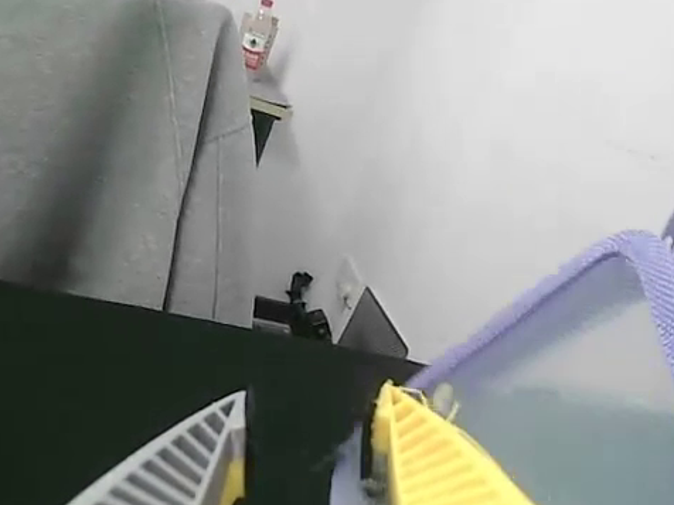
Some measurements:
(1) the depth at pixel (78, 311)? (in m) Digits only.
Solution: 0.444
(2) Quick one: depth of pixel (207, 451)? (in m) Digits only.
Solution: 0.102
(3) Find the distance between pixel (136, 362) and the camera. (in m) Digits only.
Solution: 0.426
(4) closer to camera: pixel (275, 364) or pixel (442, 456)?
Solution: pixel (442, 456)
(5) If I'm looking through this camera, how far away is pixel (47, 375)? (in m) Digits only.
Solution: 0.386
